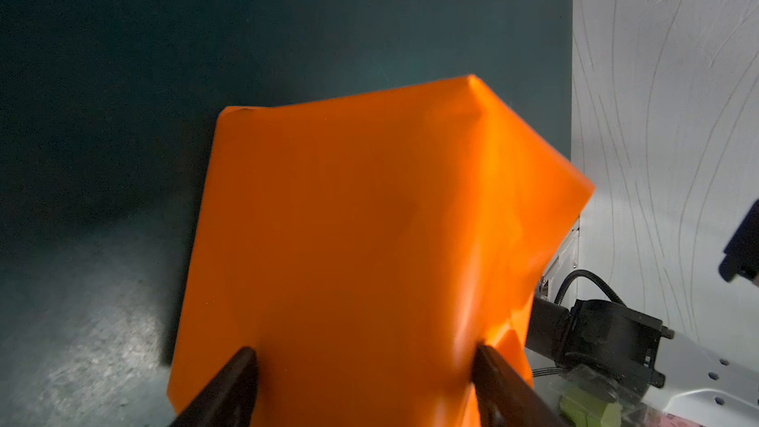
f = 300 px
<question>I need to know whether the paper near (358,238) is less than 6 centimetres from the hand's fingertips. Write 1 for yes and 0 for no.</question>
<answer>1</answer>
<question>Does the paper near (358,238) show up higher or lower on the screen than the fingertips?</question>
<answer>higher</answer>
